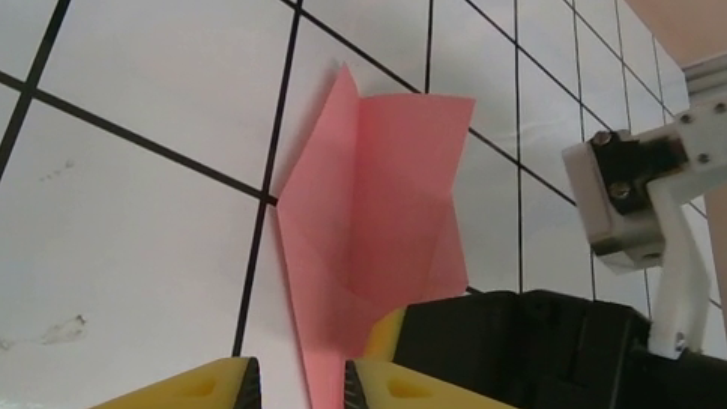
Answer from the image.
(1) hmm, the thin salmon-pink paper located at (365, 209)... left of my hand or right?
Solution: right
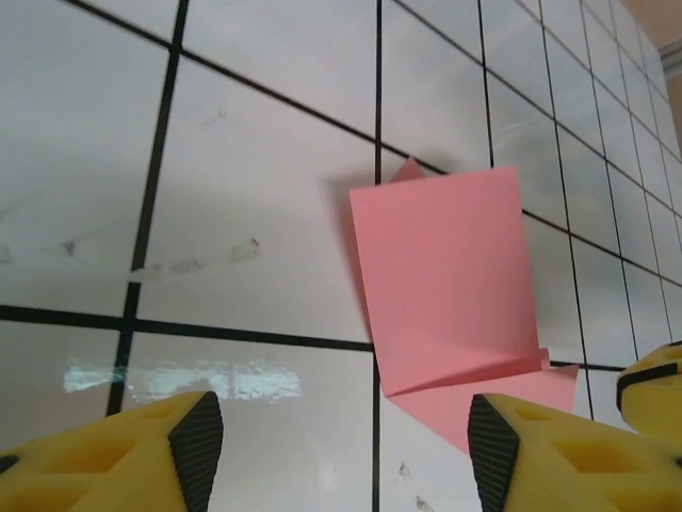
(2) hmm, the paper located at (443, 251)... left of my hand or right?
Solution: right
